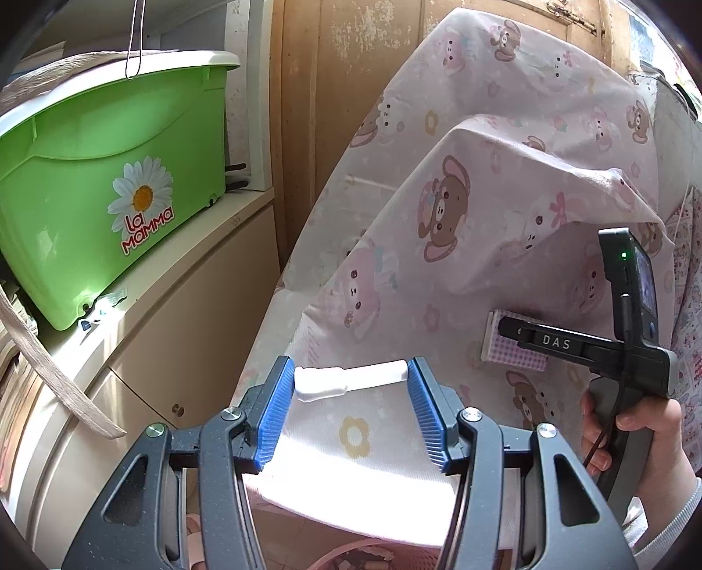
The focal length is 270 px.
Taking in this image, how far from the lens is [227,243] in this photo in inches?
16.34

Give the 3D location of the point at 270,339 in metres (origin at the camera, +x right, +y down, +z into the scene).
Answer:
(-0.078, 0.046, 0.259)

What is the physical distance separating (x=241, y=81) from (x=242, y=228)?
0.28 m

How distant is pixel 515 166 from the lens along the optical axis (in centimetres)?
17.5

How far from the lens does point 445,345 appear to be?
0.833 ft

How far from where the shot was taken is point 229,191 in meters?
0.47

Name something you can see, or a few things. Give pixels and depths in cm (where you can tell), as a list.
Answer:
- pink bear-print seat cover (438, 272): 25.1 cm
- green lidded bin (109, 175)
- pink woven basket (351, 557)
- short white tube (349, 381): 12.1 cm
- patterned cloth (689, 285)
- beige cabinet (175, 329): 33.3 cm

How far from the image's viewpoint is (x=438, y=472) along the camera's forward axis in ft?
0.55

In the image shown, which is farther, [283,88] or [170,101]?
[283,88]

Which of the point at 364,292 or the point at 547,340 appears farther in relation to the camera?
the point at 364,292

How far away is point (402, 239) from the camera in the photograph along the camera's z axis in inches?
8.96

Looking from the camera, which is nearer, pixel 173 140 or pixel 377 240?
pixel 377 240

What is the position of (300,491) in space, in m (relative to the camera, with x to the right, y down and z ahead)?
(-0.035, 0.143, 0.154)

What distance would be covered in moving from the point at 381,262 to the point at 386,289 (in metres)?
0.03

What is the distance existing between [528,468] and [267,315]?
10.60 inches

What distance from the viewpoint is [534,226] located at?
17.7cm

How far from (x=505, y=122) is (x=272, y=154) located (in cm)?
50.3

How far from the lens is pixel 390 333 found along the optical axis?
0.814ft
